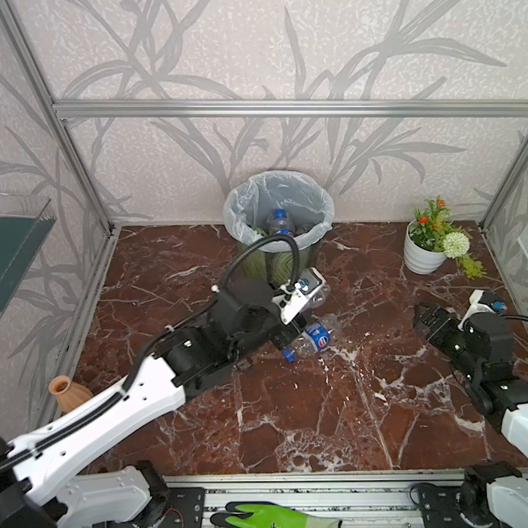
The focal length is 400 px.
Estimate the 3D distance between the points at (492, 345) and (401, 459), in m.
0.346
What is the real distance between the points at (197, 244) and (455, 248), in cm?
70.8
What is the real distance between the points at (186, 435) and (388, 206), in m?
0.853
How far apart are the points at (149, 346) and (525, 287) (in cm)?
103.1
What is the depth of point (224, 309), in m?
0.516
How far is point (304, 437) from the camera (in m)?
0.838
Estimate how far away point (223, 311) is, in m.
0.517
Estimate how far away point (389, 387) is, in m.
0.907
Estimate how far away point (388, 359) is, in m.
0.951
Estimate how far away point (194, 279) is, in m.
1.104
